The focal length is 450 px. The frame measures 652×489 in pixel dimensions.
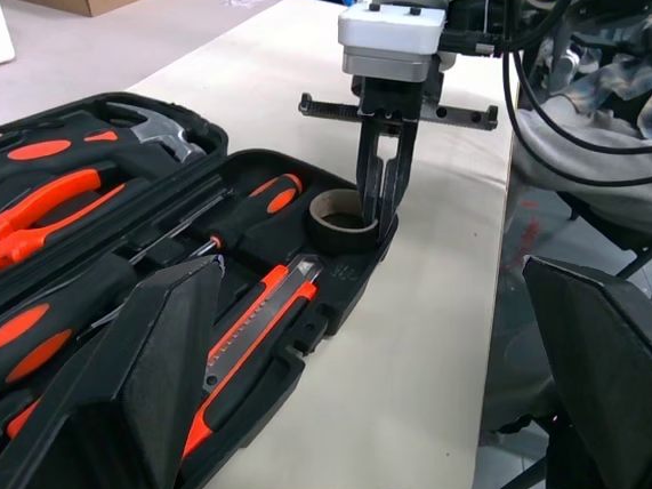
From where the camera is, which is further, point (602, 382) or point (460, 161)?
point (460, 161)

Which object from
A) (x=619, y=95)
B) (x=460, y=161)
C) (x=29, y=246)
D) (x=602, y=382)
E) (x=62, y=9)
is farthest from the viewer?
(x=619, y=95)

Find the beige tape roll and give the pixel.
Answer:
(336, 217)

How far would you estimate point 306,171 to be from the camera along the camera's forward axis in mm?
329

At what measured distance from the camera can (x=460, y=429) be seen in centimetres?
22.1

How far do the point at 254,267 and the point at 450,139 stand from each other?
10.17 inches

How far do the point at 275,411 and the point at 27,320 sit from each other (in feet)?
0.40

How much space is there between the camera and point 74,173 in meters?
0.29

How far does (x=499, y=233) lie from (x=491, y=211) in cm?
2.6

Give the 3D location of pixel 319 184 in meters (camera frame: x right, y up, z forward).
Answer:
(-0.005, 0.043, 0.323)

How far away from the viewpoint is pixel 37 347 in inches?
7.97

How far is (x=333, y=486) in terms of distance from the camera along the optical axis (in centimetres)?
19.5

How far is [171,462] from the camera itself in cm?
7.4

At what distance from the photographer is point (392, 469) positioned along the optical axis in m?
0.20

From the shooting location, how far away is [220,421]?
0.19 m

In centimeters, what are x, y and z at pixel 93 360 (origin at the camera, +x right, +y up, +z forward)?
(-3.2, -1.6, 6.3)

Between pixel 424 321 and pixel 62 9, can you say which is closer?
pixel 424 321

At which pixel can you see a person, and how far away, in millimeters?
(612, 75), 1002 millimeters

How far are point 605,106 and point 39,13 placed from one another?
1073 mm
